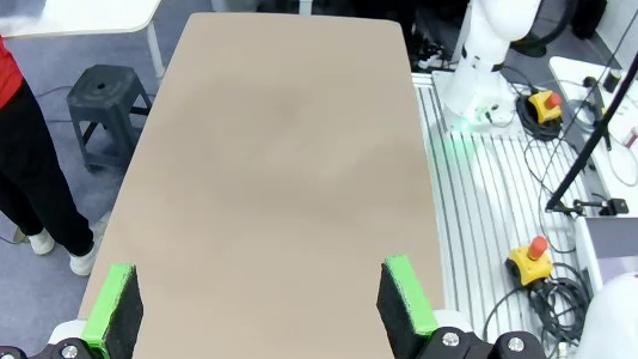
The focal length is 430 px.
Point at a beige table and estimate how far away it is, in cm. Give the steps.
Pixel: (273, 158)
Opposite edges: (108, 224), (433, 214)
Size in pixels = sqrt((433 - 108)^2 + (224 - 214)^2) = 325 px
True size ≈ 59.7 cm
Depth = focal length * true size / size in pixels = 430 * 59.7 / 325 = 79.0 cm
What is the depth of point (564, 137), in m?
1.032
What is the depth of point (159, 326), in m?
0.634
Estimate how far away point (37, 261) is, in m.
1.665
